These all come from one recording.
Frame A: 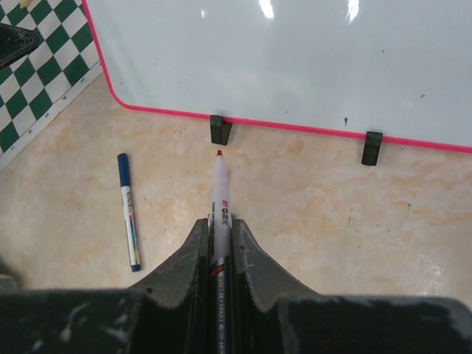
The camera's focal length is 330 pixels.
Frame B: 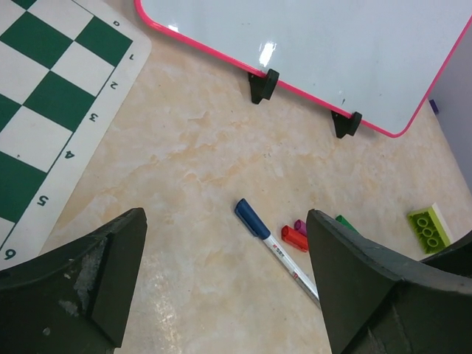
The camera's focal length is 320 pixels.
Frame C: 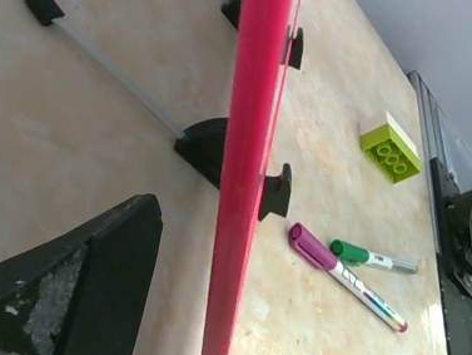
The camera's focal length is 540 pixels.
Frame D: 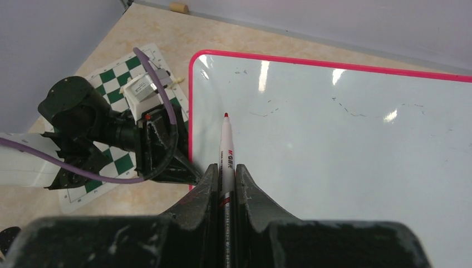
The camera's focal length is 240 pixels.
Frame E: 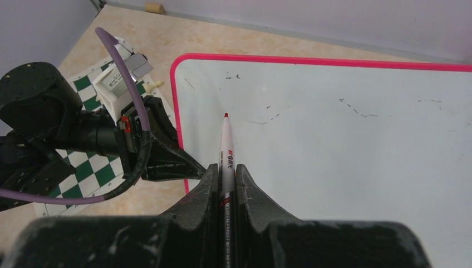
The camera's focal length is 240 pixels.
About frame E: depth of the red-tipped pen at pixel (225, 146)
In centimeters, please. about 15.5 cm
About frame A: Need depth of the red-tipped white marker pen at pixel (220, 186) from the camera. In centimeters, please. about 16.2 cm
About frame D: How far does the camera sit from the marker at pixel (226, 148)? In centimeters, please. about 14.8 cm
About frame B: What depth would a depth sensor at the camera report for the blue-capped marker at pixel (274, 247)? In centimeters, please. about 29.6 cm
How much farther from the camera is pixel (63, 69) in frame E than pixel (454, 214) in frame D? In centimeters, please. 34.3 cm
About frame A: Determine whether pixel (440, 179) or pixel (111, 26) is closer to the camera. pixel (440, 179)
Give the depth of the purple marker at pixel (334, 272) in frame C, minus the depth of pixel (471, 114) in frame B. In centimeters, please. -37.1 cm
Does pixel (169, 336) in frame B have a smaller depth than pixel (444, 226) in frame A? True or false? true
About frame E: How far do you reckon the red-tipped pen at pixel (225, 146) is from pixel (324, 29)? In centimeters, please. about 52.6 cm
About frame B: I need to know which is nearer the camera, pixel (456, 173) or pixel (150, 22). pixel (150, 22)
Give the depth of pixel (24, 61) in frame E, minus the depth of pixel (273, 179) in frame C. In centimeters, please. 29.3 cm
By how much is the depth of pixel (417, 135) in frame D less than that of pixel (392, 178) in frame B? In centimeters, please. 22.3 cm
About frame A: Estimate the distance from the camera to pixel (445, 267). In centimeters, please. about 27.4 cm
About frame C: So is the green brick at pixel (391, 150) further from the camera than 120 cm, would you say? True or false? false
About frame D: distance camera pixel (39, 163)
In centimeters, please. about 31.3 cm
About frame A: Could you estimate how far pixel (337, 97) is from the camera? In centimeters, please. about 28.3 cm
